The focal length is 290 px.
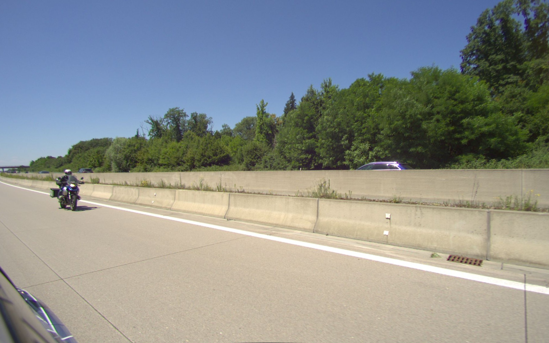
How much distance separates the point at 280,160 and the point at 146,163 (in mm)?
40233

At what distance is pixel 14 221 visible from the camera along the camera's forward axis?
9327 mm

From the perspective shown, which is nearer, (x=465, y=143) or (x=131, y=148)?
(x=465, y=143)

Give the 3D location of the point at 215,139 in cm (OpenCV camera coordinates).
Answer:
(-1063, -586, 5528)

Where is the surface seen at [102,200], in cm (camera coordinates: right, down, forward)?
(-1001, 173, 1698)

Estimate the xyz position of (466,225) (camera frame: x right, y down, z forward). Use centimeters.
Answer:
(358, 98, 519)

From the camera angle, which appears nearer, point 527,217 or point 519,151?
point 527,217

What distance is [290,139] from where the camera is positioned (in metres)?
36.8

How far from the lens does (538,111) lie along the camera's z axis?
30621mm

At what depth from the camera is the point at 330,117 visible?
32077mm

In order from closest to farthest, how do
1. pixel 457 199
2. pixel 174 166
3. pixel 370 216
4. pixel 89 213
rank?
pixel 370 216 → pixel 457 199 → pixel 89 213 → pixel 174 166

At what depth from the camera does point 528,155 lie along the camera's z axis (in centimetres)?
2480

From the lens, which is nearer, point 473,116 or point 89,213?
point 89,213

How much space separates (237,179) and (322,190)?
4.53 meters

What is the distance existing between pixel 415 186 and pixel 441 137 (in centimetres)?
2154

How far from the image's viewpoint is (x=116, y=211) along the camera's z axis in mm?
11466

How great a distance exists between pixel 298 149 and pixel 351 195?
1043 inches

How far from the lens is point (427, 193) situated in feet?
25.1

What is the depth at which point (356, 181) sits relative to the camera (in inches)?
355

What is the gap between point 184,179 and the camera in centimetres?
1569

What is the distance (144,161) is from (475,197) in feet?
226

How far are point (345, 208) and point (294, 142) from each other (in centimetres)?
2957

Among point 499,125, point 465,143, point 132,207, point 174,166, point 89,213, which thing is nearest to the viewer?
point 89,213
